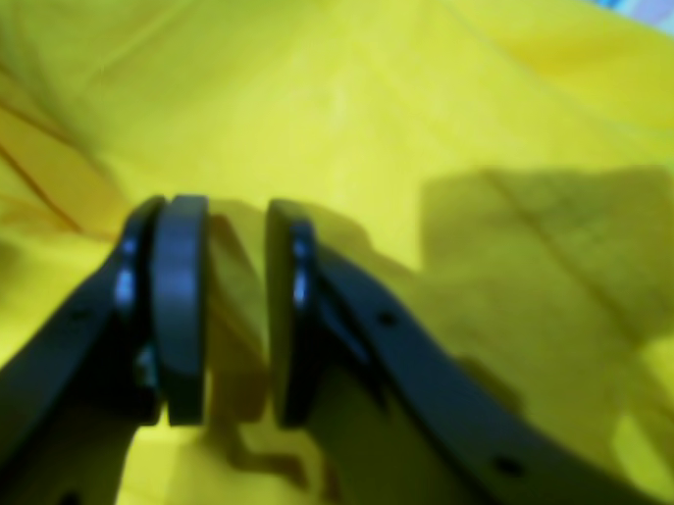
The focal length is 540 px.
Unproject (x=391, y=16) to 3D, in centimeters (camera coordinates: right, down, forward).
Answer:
(1.1, -5.3, 12.8)

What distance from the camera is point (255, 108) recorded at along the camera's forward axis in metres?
0.127

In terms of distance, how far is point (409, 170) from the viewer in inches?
4.96

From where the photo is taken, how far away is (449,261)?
0.405 ft

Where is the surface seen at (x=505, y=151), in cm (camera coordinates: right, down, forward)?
(3.5, -2.1, 12.4)

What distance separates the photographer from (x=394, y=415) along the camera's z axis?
71 millimetres

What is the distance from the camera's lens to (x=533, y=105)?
0.125 metres

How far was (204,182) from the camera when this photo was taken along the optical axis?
0.125 metres

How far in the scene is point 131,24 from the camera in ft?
0.401

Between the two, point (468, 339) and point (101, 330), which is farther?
point (468, 339)

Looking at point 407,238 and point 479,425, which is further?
point 407,238

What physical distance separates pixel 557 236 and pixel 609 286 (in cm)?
1.4

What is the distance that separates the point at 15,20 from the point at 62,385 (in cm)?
10.4

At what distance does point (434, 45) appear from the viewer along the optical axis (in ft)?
0.415

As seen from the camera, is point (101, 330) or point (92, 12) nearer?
point (101, 330)

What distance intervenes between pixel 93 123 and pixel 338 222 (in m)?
0.063

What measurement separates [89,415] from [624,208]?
0.110 metres

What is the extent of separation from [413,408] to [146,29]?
0.346 ft

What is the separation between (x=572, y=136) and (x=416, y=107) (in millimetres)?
32

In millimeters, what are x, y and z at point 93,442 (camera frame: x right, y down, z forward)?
(-35, 28, 72)

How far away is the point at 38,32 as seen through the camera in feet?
0.395
